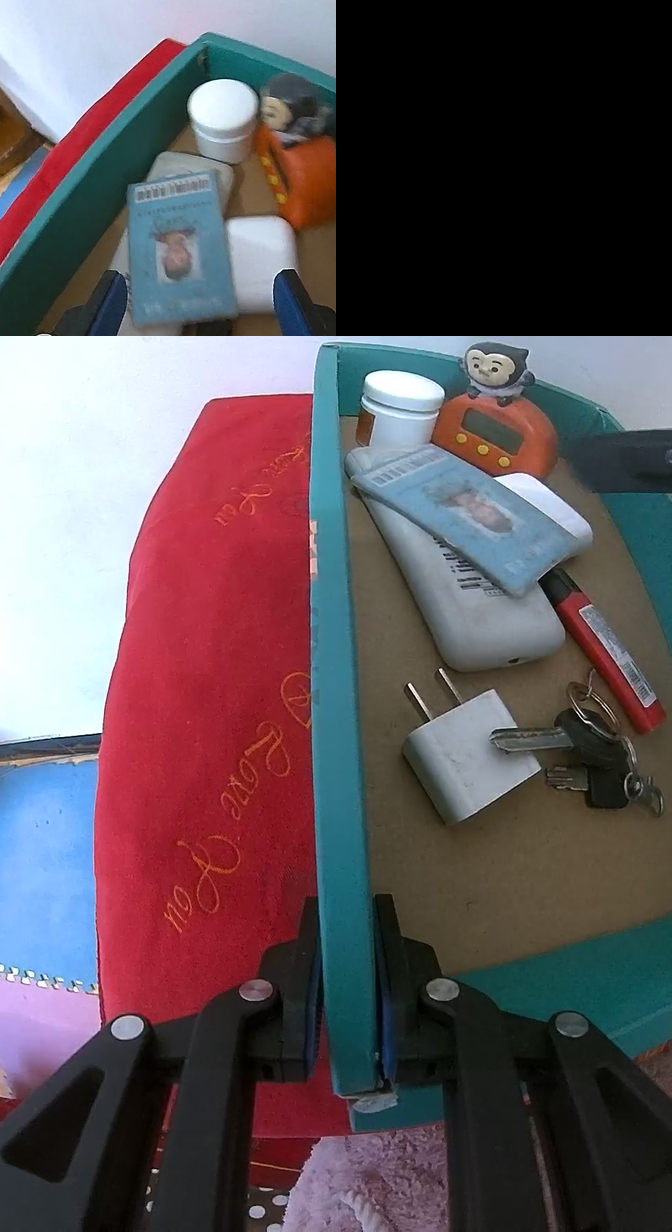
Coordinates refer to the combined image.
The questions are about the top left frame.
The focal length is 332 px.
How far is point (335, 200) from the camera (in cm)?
18.3
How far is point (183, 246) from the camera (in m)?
0.189
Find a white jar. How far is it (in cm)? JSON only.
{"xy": [222, 118], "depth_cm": 20.3}
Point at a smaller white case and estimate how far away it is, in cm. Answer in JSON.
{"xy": [261, 261], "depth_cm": 18.8}
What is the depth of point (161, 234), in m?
0.194
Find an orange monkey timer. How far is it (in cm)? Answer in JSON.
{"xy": [301, 175], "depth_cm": 17.3}
